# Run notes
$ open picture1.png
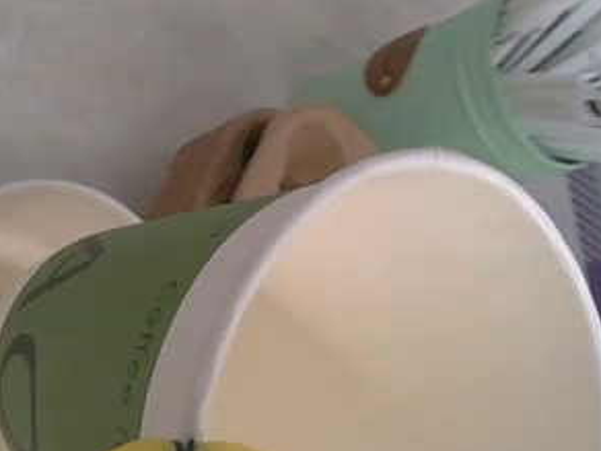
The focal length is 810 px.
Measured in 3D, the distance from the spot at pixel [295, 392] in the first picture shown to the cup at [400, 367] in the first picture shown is 2.3 cm.
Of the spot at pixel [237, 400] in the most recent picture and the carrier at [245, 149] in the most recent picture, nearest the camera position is the spot at pixel [237, 400] in the most recent picture.
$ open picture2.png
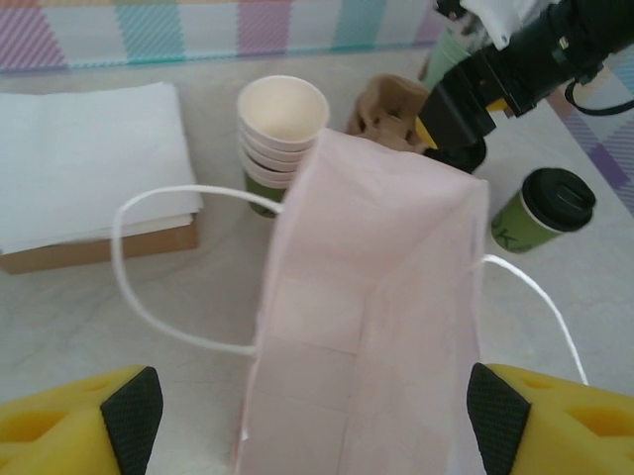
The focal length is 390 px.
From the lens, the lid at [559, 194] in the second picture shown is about 45.8 cm away.
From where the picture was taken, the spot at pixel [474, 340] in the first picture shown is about 15.9 cm away.
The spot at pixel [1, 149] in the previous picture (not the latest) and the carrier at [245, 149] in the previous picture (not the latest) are 12.7 cm apart.
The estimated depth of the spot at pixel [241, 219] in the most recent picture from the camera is 50.5 cm.
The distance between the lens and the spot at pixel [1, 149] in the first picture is 39.8 cm.
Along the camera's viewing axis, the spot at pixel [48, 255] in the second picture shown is 40.3 cm out.
